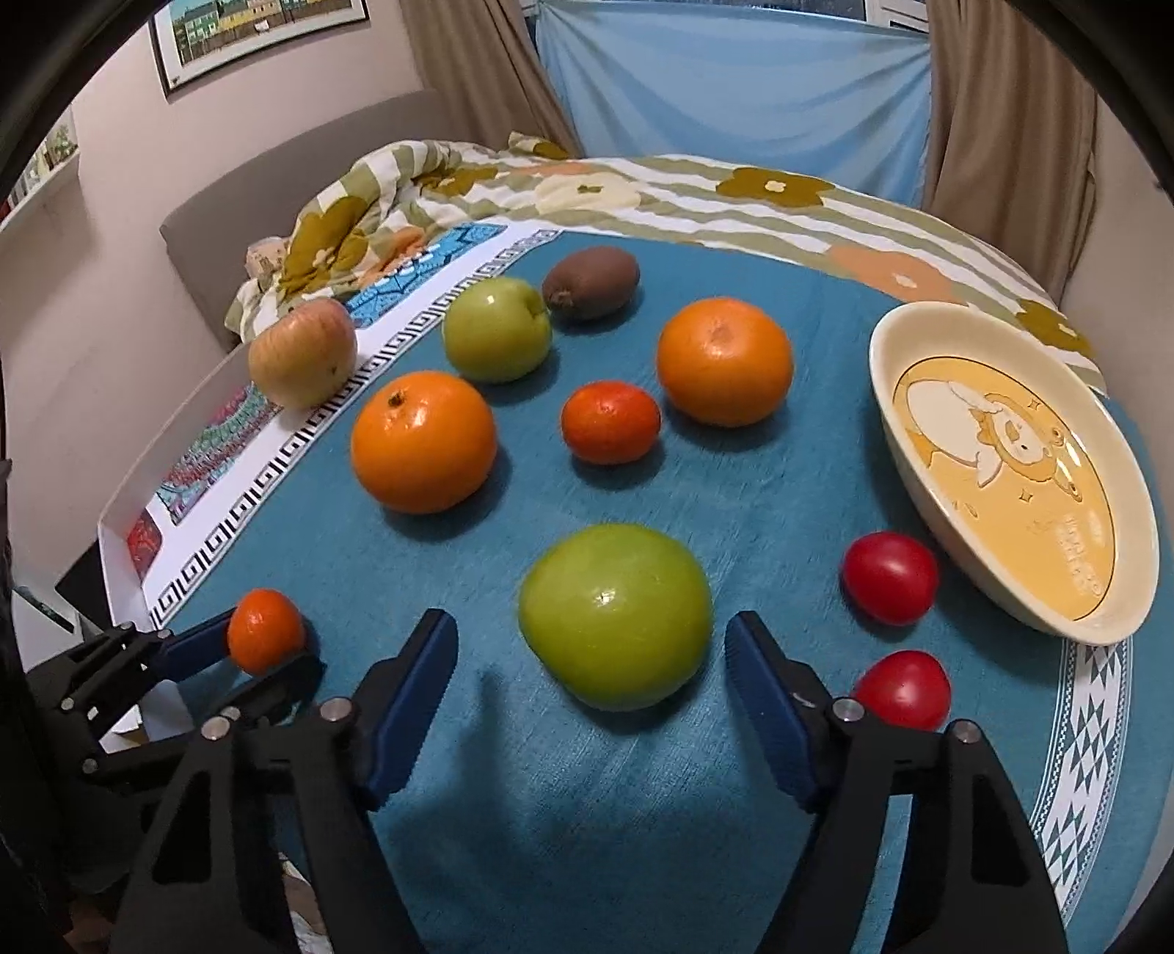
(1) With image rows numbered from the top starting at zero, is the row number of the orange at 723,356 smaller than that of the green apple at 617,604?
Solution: Yes.
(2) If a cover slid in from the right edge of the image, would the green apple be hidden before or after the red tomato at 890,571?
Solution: After.
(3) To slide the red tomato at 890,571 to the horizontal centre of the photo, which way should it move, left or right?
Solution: Left.
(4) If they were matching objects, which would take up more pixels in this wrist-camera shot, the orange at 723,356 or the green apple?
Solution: The green apple.
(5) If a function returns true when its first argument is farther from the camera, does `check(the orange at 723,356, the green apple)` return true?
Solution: Yes.
